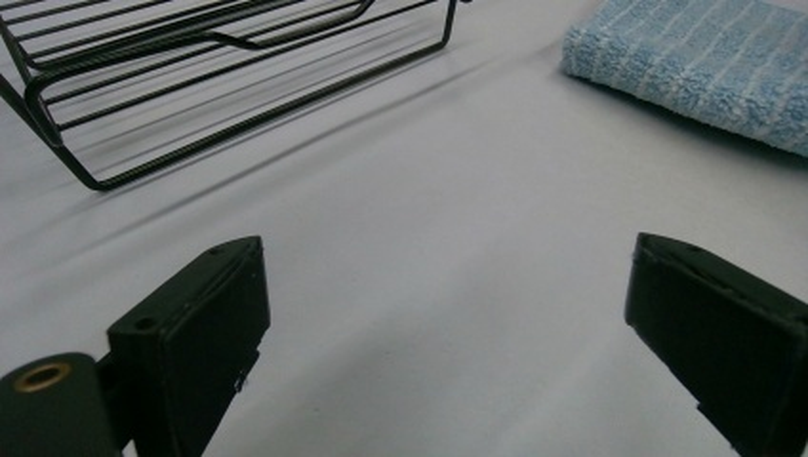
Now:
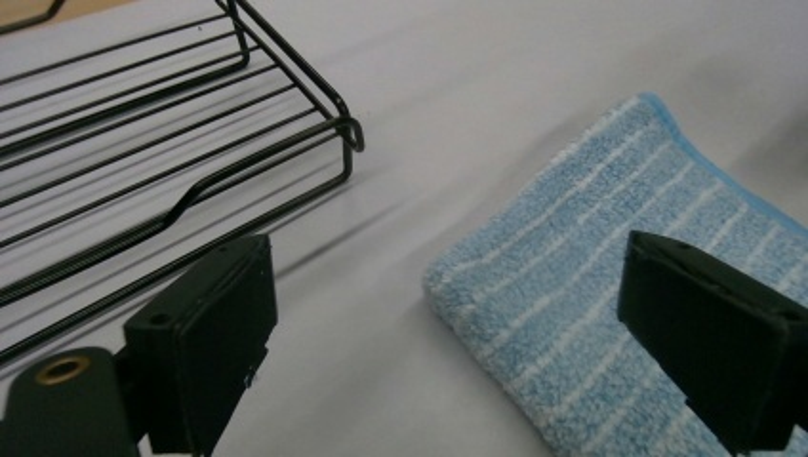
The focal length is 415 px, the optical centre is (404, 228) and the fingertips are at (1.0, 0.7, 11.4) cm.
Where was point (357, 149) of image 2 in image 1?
[465, 1]
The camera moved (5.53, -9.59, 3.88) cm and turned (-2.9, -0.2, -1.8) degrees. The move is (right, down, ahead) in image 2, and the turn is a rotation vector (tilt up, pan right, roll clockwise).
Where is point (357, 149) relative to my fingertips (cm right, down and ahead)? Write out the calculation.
Match in image 1: (465, 1)
Lens distortion: small
Corrected for the turn = (465, 1) rotated by (2.9, 0.2, 1.8) degrees = (476, -25)
Parallax in y = -25 - 149 = -174 px
Pixels from centre = -25 - 228 = -253 px
Depth = (focal length * move down - pixels from centre * move ahead) / parallax = (415 * (-9.59) - (-253) * 3.88) / (-174) = (-3979.85 - (-981.64)) / (-174) = -2998.21 / (-174) = 17.2 cm
Right of the camera = (x - centre x) * depth / focal length = (357 - 404) * 17.2 / 415 = -1.9 cm
Down from the camera = (y - centre y) * depth / focal length = (149 - 228) * 17.2 / 415 = -3.3 cm
Offset = (right, down, depth) - fingertips = (-1.9, -3.3, 17.2) - (1.0, 0.7, 11.4) = (-2.9, -4.0, 5.8) cm
Is that point where the fingertips would close? no
